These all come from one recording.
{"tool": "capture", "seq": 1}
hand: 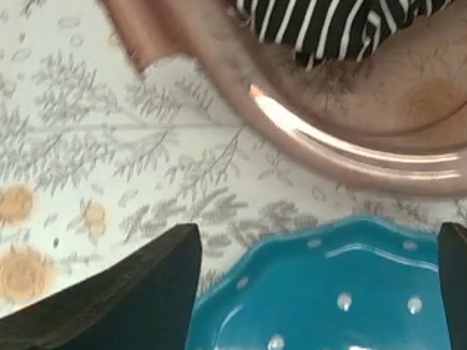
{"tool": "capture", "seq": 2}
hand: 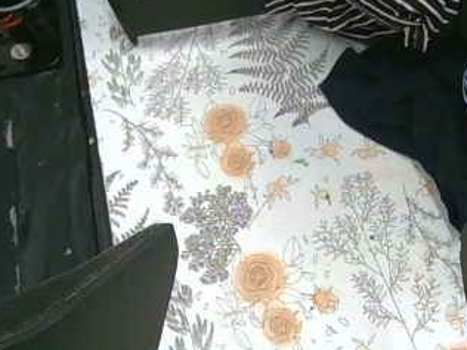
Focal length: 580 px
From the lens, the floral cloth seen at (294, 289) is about 0.458 metres away.
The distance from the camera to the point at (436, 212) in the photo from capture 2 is 0.467 metres.
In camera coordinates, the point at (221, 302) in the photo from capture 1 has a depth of 0.302 metres.
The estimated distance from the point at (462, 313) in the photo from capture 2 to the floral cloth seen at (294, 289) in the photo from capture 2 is 0.132 metres.
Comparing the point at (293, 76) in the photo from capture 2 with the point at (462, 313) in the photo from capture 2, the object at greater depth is the point at (293, 76) in the photo from capture 2.
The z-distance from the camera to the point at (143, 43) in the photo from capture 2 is 0.585 metres.
